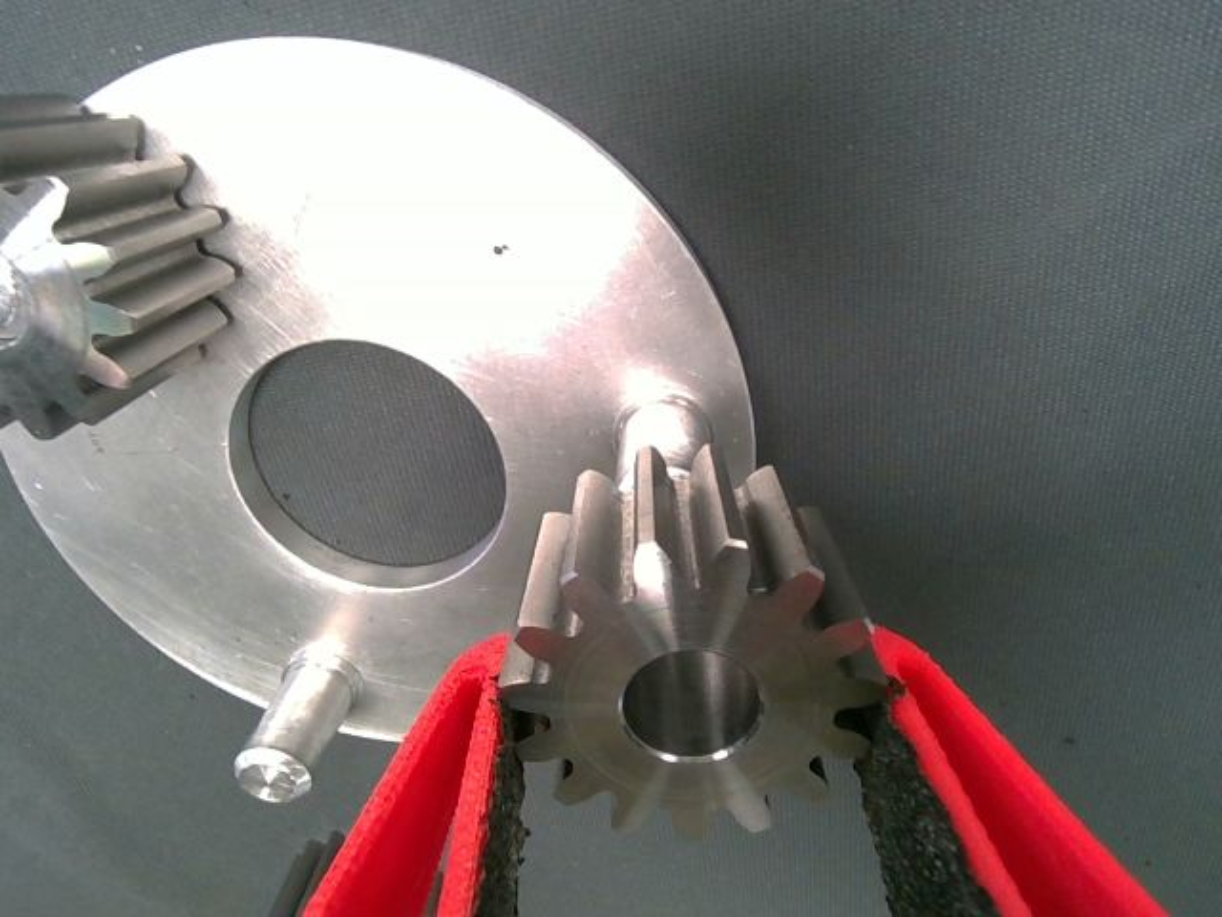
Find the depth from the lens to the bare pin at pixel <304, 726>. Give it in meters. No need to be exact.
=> About 0.14 m.
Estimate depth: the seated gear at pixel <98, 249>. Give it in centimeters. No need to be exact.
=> Maybe 8 cm.
